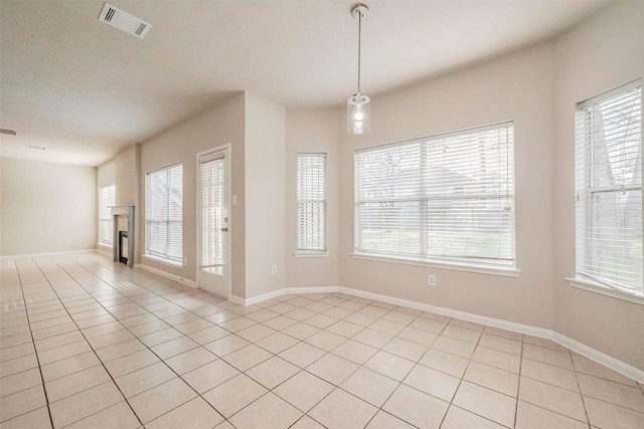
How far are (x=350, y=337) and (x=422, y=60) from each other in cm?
294

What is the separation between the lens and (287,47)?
2543 millimetres

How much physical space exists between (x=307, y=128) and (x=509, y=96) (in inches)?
99.0

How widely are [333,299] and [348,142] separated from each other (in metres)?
2.30

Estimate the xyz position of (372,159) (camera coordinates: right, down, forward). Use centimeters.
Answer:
(72, -79, 371)

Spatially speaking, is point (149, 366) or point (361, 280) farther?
point (361, 280)

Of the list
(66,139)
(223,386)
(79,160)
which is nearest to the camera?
(223,386)

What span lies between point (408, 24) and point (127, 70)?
298 cm

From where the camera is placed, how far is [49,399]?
5.59 feet

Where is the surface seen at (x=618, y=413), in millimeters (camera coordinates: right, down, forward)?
(1793, 1205, 1581)

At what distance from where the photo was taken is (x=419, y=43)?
247 cm

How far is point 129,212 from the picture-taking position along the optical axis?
5.99 metres

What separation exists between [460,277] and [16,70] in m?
5.41

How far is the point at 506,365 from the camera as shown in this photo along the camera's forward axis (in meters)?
2.08

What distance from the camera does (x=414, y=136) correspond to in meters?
3.28

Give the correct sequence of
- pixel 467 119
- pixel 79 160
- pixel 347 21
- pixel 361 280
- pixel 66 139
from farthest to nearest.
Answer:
pixel 79 160
pixel 66 139
pixel 361 280
pixel 467 119
pixel 347 21

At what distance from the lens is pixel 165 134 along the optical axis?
511cm

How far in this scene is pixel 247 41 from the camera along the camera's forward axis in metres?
2.46

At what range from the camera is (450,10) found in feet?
6.81

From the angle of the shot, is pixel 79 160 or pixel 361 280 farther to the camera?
pixel 79 160

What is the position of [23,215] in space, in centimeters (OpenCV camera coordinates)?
(-828, 3, 725)

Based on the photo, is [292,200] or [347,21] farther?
[292,200]

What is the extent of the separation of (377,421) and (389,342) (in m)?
0.99
